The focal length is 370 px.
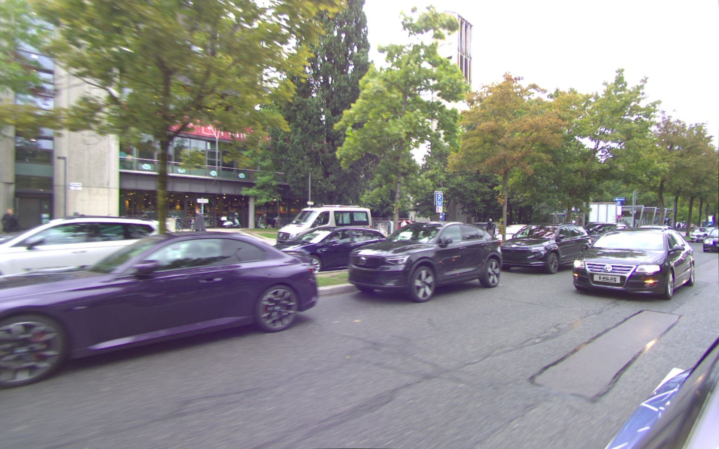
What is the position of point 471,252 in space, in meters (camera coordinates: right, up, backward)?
(2.67, -0.71, -8.52)

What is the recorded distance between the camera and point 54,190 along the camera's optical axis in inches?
976

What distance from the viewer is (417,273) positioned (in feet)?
23.7

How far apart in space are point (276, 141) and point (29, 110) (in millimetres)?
23476

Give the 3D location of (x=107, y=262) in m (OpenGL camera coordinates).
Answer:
(-3.47, -0.56, -5.21)

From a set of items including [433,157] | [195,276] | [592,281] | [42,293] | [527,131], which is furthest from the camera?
[433,157]

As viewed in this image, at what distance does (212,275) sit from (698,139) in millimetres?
41319

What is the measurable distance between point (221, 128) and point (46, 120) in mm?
2728

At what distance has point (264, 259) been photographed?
17.5ft

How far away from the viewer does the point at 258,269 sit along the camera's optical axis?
16.9 feet

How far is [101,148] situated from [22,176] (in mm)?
4795

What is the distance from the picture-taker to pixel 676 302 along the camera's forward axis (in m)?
7.17

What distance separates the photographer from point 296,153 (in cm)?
2784

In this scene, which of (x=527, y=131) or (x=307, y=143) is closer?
(x=527, y=131)

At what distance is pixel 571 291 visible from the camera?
327 inches

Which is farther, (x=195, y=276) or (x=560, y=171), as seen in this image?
(x=560, y=171)

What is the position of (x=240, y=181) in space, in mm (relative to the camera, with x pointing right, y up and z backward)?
(-10430, 3424, -33937)

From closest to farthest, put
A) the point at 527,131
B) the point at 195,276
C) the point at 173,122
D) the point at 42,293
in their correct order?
the point at 42,293, the point at 195,276, the point at 173,122, the point at 527,131

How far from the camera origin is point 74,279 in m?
3.85

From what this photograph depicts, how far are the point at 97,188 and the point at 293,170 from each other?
1347 cm

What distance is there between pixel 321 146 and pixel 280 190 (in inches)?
420

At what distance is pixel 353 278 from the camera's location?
7.85m

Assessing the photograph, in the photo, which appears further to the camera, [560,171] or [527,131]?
[560,171]
